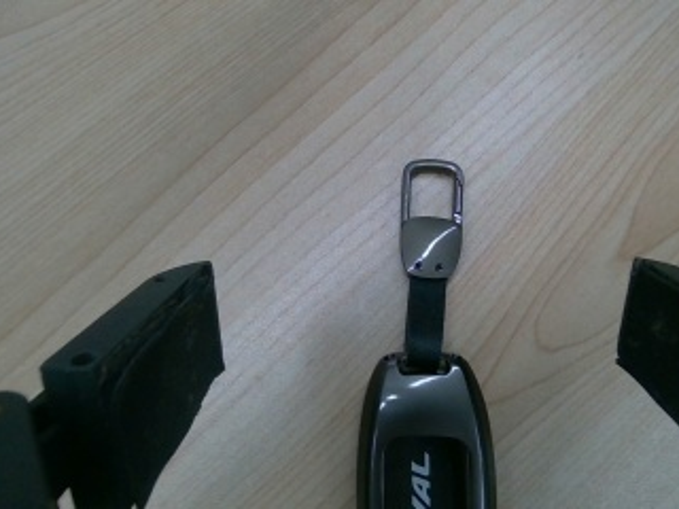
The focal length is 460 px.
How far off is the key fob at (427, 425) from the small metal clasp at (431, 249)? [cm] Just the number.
5.5
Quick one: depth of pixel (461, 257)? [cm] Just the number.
15.7
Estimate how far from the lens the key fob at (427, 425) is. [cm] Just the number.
13.5
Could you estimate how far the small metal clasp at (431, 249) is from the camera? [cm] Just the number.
15.0
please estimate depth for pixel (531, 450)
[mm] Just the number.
144
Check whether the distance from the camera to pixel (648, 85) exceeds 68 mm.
Yep.
